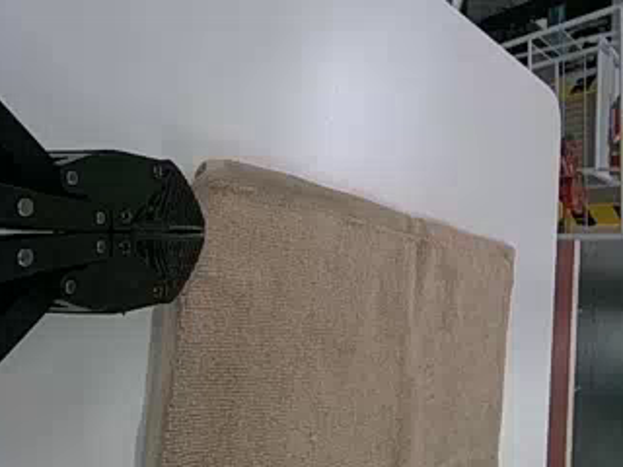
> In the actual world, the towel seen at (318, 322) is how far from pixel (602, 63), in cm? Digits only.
189.7
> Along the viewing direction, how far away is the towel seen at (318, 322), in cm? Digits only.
24.5
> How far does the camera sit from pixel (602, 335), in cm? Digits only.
303.6
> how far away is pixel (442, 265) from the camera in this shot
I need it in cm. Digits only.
32.2
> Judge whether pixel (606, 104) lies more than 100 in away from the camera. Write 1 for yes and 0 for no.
0
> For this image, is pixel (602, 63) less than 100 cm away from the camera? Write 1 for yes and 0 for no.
0
